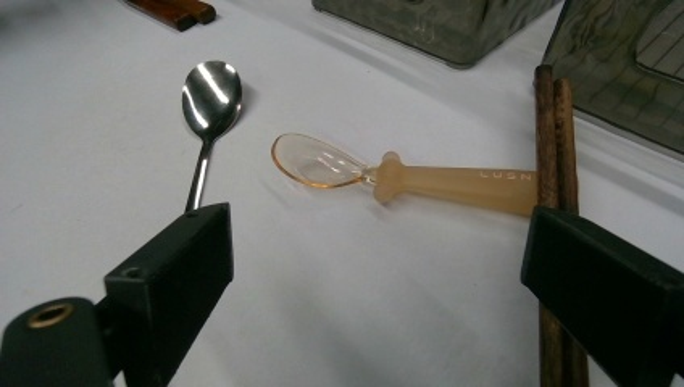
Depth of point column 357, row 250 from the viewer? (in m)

Its depth is about 0.145 metres.

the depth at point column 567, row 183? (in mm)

129 millimetres, roughly.

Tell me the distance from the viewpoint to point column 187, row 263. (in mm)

68 millimetres from the camera.

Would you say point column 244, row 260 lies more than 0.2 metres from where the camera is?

no

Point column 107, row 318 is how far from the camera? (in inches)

The depth is 2.2 inches.

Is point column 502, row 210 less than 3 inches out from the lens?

no

